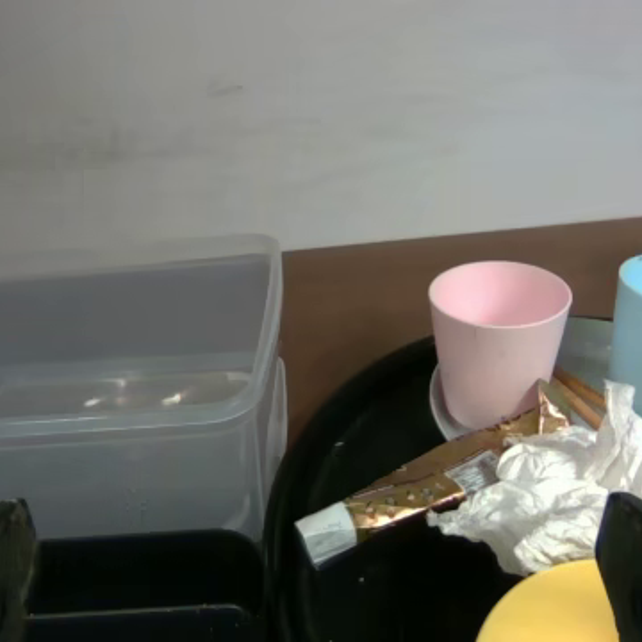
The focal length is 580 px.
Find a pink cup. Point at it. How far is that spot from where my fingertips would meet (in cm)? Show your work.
Where the fingertips would meet: at (317, 528), depth ≈ 9.5 cm
Pink cup: at (498, 336), depth ≈ 30.1 cm
Forward = object depth − fingertip depth = 30.1 − 9.5 = 20.6 cm
Right of the fingertips ≈ 9.2 cm
Down from the fingertips ≈ -2.7 cm
Distance = √(forward² + right² + down²) = √(20.6² + 9.2² + (-2.7)²) = 22.7 cm
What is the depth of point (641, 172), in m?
0.61
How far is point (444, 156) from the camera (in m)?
0.59
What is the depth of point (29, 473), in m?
0.24
